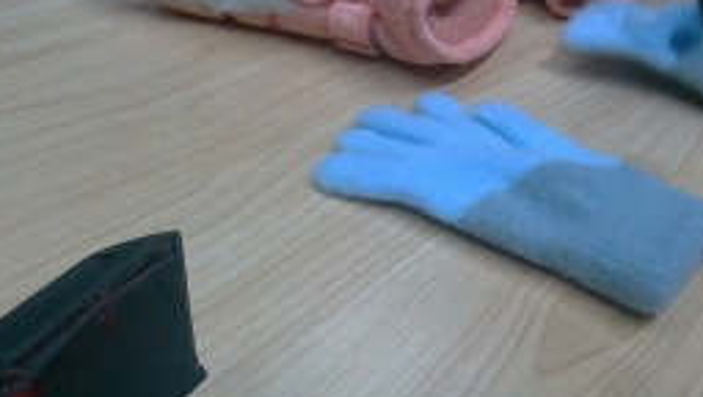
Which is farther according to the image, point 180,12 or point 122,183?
point 180,12

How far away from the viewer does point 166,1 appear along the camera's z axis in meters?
0.324

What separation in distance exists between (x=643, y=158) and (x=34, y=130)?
0.236 meters

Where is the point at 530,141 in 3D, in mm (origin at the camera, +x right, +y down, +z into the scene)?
(67, -21, 219)

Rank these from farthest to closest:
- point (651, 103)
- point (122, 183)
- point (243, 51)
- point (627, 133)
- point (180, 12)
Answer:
point (180, 12), point (243, 51), point (651, 103), point (627, 133), point (122, 183)

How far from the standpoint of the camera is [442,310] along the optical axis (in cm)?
16.6

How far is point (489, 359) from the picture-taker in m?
0.151

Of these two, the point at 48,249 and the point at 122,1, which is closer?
the point at 48,249

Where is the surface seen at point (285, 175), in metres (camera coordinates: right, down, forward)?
(-0.023, -0.008, 0.219)

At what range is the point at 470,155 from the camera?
20.6 cm

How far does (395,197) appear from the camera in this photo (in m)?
0.199

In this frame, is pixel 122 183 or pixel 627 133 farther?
pixel 627 133

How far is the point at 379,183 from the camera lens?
202 millimetres

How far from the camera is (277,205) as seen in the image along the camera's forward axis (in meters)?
0.205

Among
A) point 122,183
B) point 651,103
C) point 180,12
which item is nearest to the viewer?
point 122,183

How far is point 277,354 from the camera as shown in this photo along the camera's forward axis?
15.5 cm

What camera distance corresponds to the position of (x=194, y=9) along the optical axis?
0.321m

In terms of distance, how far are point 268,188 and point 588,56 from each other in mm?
189

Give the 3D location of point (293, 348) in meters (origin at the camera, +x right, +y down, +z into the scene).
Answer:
(-0.015, 0.039, 0.157)

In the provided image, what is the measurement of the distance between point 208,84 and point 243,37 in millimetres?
51

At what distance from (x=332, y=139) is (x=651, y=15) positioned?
0.168 metres

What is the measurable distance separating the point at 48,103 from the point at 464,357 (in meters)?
0.203

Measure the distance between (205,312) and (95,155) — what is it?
94 mm
